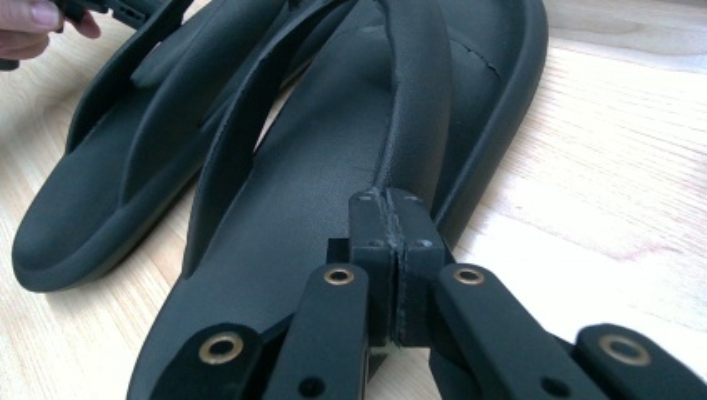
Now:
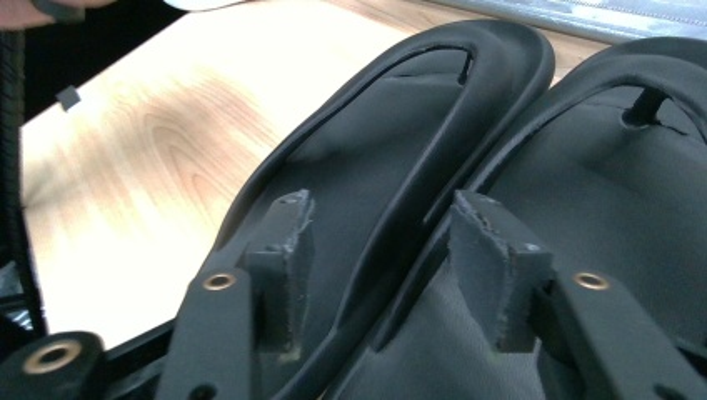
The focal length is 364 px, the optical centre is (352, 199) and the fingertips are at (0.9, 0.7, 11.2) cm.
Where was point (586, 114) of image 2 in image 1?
[367, 35]
